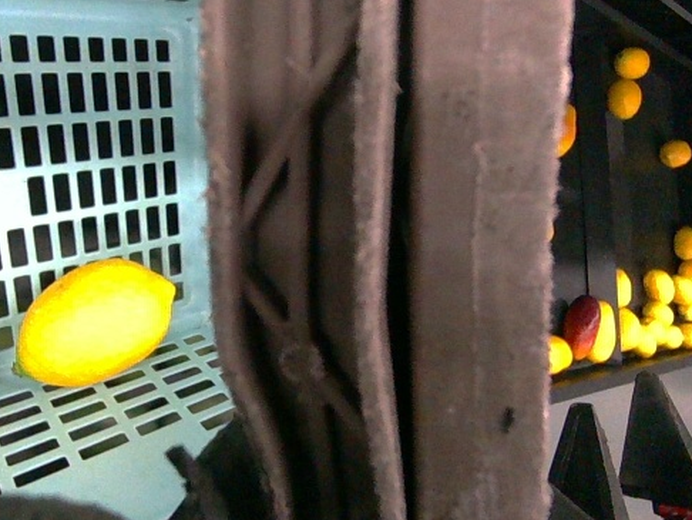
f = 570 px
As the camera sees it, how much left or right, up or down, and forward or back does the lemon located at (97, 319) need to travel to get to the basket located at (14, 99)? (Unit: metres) 0.044 meters to the left / 0.114 meters up / 0.003 meters forward.
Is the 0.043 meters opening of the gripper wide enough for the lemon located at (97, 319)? No.
